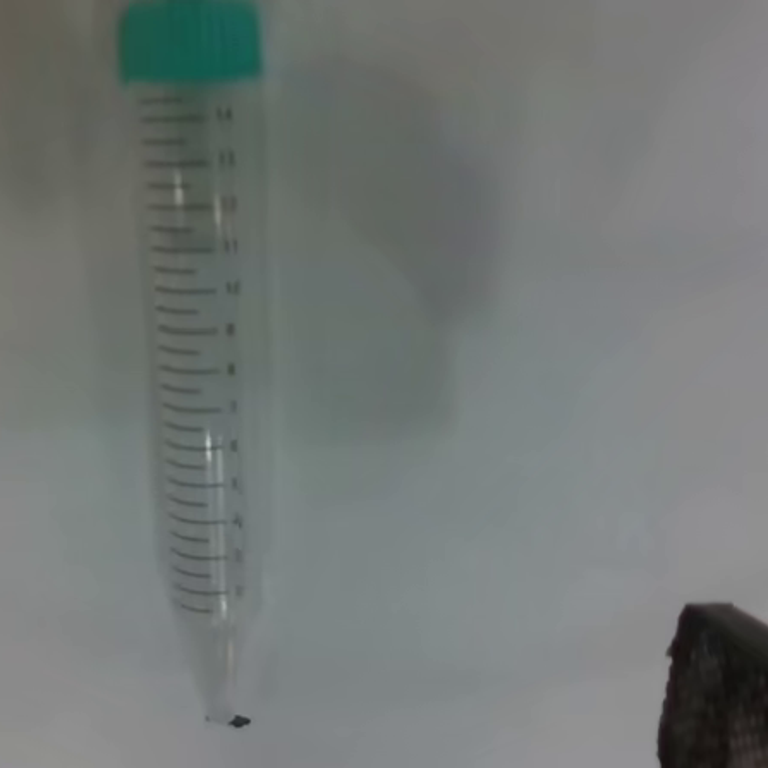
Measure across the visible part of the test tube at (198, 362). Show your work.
Real size ≈ 2.1 cm
Edges: (148, 364), (266, 361)
Size in the image = √((266 - 148)² + (364 - 361)²) = 118 px
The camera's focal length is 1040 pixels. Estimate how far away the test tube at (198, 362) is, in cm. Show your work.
Distance from the camera = focal length × real size / size in the image = 1040 × 2.1 / 118 = 18.5 cm
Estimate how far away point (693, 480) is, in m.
0.20
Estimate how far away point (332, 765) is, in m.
0.21
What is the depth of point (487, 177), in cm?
18.2
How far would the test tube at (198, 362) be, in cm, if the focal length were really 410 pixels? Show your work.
Distance from the camera = focal length × real size / size in the image = 410 × 2.1 / 118 = 7.3 cm
